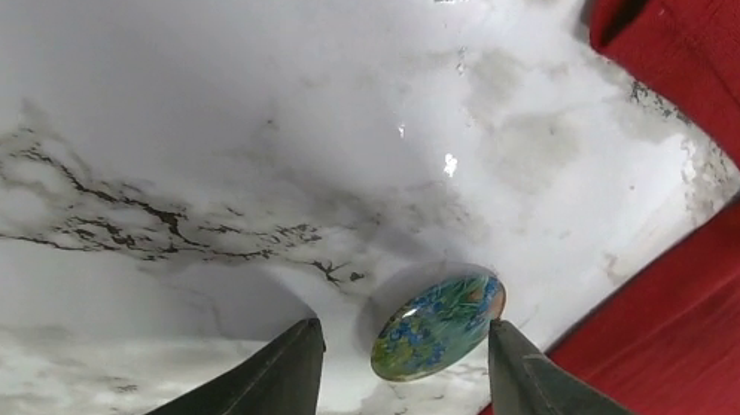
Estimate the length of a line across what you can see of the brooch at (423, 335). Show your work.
Real size ≈ 4.4 cm
Edge pixels: (372, 368), (502, 287)
Size in the image = √((502 - 372)² + (368 - 287)²) = 153 px
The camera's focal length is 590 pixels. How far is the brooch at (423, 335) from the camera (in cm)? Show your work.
Distance from the camera = focal length · real size / size in the image = 590 · 4.4 / 153 = 17.0 cm
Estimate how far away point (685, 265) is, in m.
0.19
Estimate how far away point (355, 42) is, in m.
0.10
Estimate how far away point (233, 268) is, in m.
0.13
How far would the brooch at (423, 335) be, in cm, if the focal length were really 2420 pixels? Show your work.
Distance from the camera = focal length · real size / size in the image = 2420 · 4.4 / 153 = 69.6 cm
